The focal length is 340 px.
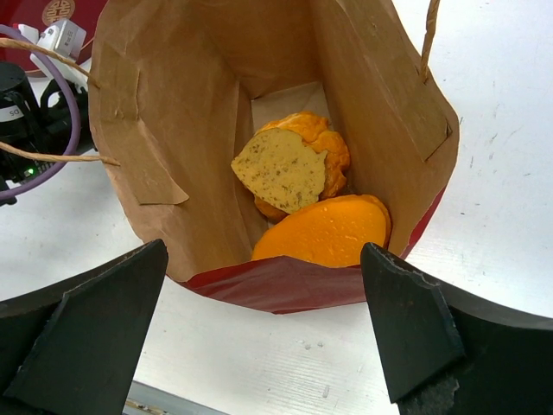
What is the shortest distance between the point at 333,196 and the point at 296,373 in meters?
0.218

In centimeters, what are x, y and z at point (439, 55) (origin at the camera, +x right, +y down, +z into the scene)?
(22.9, -22.1, 47.1)

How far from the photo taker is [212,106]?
0.391 metres

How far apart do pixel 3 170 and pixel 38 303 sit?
35.4 cm

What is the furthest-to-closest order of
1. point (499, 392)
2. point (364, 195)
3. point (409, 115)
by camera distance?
point (364, 195) > point (409, 115) > point (499, 392)

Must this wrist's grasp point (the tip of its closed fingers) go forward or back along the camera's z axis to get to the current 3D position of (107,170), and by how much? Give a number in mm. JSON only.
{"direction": "forward", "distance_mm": 74}

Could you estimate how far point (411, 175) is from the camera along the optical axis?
0.253 m

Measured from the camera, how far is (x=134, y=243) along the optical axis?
0.489 m

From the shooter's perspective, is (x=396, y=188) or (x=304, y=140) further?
(x=304, y=140)

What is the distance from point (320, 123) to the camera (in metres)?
0.440

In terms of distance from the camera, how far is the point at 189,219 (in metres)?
0.252

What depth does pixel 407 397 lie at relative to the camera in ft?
0.324

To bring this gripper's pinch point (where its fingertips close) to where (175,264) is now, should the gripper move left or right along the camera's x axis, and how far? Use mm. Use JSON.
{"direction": "left", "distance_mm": 53}

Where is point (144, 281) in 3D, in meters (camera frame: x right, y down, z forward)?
(-0.050, 0.026, 0.127)

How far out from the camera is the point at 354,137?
0.388 meters

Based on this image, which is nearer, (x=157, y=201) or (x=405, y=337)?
(x=405, y=337)

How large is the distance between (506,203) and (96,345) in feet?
1.497

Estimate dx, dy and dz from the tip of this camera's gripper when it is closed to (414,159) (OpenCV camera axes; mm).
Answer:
(104, -54, 89)

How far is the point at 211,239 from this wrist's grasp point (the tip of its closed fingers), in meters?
0.138

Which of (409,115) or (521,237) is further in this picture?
(521,237)

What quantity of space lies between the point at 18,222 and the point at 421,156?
1.985ft

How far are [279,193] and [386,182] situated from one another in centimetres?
12.8

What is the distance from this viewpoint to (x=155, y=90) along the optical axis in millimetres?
303

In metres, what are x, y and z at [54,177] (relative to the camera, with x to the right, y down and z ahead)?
(-0.365, -0.057, 0.548)

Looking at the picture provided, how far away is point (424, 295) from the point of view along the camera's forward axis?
0.088 m

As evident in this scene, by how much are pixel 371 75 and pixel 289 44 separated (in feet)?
0.629

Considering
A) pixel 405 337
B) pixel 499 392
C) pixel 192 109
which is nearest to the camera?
pixel 499 392
